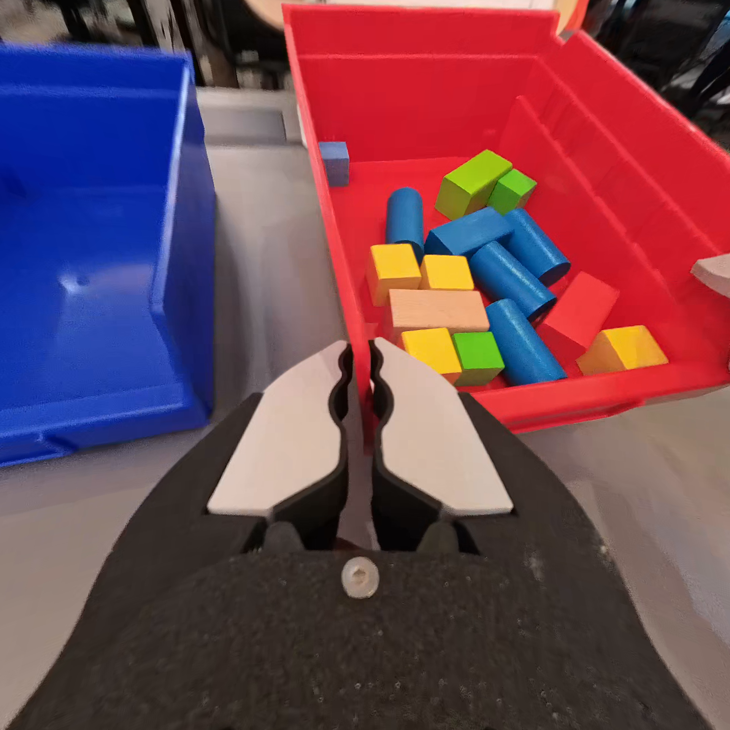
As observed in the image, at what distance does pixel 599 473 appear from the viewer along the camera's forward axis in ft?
0.649

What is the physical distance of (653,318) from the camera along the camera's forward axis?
7.59 inches

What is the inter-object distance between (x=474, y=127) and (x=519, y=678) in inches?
14.79

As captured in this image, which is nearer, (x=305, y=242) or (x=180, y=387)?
(x=180, y=387)

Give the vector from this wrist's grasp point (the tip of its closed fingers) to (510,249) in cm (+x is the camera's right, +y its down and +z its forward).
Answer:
(11.7, -8.2, 10.0)

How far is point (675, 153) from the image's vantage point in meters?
0.175

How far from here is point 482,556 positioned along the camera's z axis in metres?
0.055

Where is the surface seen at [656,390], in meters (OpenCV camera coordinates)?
(0.142, 0.012, 0.149)

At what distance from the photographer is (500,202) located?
0.873ft

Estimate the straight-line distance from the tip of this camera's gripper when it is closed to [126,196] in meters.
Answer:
0.320

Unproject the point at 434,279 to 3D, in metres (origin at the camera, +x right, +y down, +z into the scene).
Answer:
(0.046, -0.056, 0.201)

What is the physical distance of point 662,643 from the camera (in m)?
0.154

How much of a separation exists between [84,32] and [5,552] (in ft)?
10.120

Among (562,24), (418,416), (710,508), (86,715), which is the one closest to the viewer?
(86,715)

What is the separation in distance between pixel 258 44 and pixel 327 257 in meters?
1.620

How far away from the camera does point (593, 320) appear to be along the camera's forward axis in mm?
194

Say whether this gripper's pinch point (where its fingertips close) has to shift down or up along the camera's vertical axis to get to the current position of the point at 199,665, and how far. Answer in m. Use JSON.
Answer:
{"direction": "down", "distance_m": 0.049}

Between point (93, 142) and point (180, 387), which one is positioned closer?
point (180, 387)

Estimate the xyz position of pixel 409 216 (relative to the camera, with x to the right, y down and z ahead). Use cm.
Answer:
(3.4, -11.2, 23.1)

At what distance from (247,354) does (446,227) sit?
17.3cm

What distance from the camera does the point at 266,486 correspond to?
0.067 m

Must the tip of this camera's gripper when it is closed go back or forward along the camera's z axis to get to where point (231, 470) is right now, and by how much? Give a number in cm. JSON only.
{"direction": "back", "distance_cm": 7.2}

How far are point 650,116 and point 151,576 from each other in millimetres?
310

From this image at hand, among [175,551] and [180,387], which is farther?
[180,387]

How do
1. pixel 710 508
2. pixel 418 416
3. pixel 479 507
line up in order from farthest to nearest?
pixel 710 508 > pixel 418 416 > pixel 479 507

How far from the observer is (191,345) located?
14.6 centimetres

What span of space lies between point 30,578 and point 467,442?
0.211m
